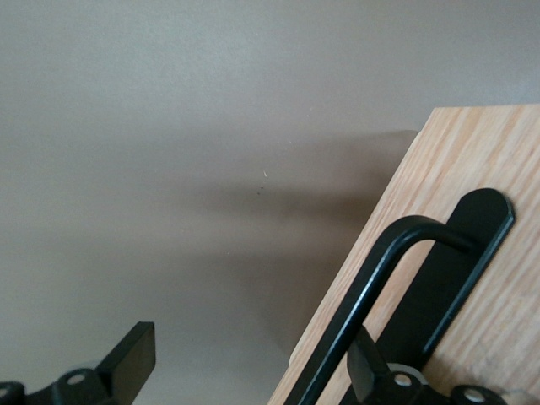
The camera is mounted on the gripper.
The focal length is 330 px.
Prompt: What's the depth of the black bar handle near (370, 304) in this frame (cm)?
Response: ~12.7 cm.

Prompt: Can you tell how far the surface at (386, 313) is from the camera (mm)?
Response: ~175 mm.

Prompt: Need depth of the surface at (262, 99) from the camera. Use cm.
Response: ~35.1 cm.

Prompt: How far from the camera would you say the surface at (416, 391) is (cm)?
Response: ~9.7 cm.

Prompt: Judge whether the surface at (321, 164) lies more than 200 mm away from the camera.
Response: Yes.

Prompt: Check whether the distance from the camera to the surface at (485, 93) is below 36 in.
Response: Yes.

